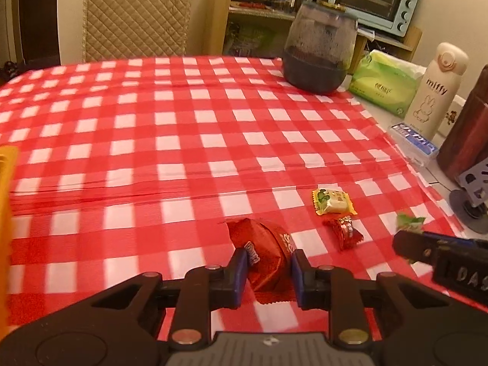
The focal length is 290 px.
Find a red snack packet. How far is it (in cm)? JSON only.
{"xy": [264, 253], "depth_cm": 13.9}
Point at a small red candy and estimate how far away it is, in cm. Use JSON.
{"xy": [345, 232], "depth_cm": 26.0}
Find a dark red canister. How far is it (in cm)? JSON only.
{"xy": [484, 124], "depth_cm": 34.4}
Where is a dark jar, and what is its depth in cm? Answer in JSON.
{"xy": [318, 47], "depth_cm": 45.2}
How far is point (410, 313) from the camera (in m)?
0.07
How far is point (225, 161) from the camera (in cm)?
31.7
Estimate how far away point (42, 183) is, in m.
0.23
